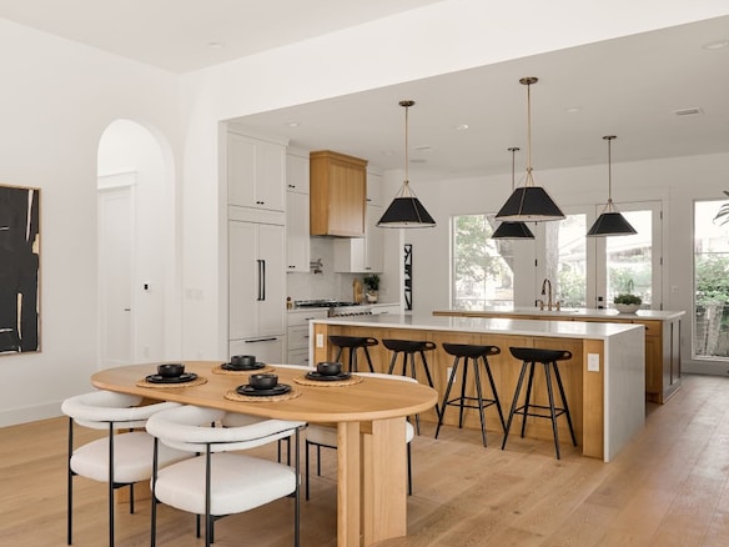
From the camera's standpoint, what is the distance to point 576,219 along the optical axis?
29.8ft

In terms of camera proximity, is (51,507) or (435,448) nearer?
(51,507)

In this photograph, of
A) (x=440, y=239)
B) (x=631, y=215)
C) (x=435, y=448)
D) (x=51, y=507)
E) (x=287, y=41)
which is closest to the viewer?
(x=51, y=507)

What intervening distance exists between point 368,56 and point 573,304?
5.44 meters

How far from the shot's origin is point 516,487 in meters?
3.77

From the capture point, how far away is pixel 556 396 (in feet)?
16.2

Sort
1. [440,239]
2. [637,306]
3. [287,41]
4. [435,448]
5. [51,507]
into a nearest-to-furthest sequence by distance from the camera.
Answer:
[51,507] < [435,448] < [287,41] < [637,306] < [440,239]

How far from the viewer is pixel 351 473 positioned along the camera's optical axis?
2717 millimetres

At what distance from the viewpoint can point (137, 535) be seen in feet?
10.0

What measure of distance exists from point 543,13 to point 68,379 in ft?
15.9

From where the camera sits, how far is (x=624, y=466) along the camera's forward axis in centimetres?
421

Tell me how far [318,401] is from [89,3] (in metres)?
3.76

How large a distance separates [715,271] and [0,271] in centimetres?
816

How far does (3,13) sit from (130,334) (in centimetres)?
370

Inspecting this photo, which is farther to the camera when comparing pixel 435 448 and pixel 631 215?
pixel 631 215

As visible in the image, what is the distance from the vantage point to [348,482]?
2.69 m

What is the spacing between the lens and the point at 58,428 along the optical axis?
5.08 meters

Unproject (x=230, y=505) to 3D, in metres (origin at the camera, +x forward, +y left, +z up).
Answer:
(2.41, 0.52, -0.89)

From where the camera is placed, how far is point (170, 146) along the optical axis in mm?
6401

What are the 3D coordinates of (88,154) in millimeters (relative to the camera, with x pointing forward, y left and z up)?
(5693, 2511, 1083)

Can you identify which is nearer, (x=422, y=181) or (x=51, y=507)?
(x=51, y=507)

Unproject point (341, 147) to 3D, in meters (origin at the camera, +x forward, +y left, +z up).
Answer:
(7.52, 0.28, 1.50)

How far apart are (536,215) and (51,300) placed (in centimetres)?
410
